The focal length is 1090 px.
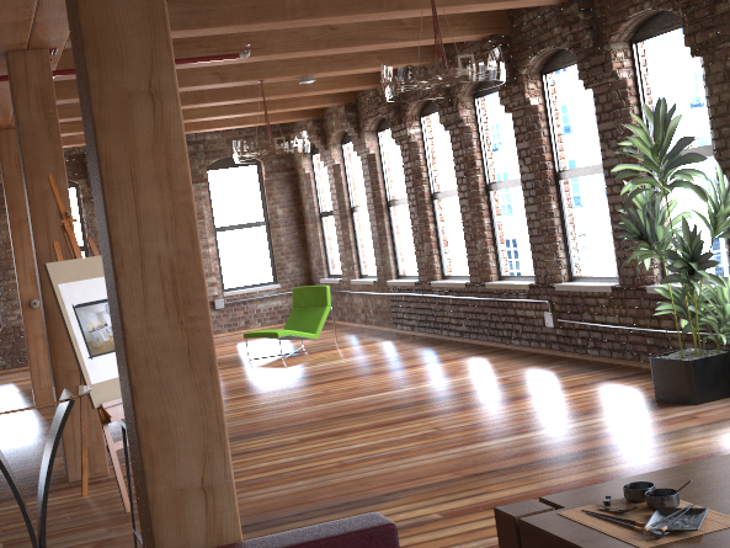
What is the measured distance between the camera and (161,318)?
3477mm

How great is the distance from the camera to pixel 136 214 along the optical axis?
3449 millimetres

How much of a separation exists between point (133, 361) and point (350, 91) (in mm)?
11461

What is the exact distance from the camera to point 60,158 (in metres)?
7.61

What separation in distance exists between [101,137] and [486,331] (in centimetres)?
895

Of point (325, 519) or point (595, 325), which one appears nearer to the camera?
point (325, 519)

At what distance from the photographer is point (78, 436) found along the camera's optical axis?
7.66m

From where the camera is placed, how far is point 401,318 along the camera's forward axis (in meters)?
14.4

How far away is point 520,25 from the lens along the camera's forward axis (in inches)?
405

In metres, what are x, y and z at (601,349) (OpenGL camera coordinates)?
(2.10, -0.66, -9.93)

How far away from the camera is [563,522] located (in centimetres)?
345

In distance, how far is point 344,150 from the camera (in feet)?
52.3

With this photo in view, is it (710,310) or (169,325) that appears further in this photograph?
(710,310)

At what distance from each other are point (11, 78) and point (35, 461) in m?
3.11

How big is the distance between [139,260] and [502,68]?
13.5 feet

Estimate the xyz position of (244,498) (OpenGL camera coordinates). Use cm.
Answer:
(-73, -135, -657)

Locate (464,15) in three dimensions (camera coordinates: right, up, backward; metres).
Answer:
(0.94, 2.44, -10.30)

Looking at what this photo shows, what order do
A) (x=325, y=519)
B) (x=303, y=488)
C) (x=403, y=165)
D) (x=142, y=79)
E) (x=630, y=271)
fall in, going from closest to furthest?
(x=142, y=79) < (x=325, y=519) < (x=303, y=488) < (x=630, y=271) < (x=403, y=165)

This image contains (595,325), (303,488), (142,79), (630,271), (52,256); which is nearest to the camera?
(142,79)

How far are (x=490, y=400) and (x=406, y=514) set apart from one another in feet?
9.97

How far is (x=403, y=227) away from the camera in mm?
14267

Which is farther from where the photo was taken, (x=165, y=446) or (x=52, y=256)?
(x=52, y=256)

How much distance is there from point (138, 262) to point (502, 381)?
6481mm
